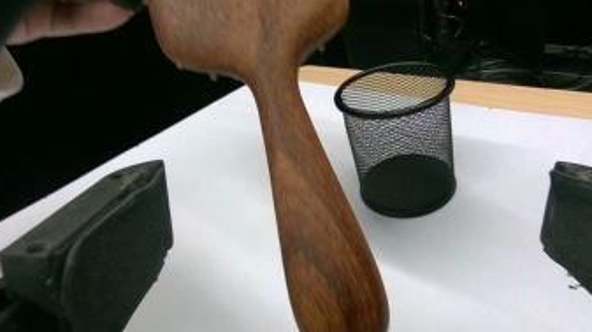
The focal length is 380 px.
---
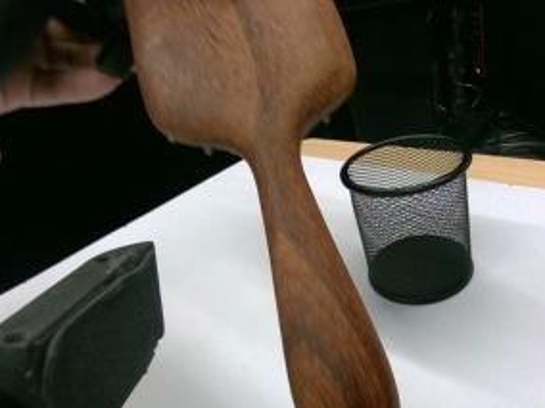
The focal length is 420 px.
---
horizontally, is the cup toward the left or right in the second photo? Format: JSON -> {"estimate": "right"}
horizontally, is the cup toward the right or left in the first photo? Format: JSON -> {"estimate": "right"}
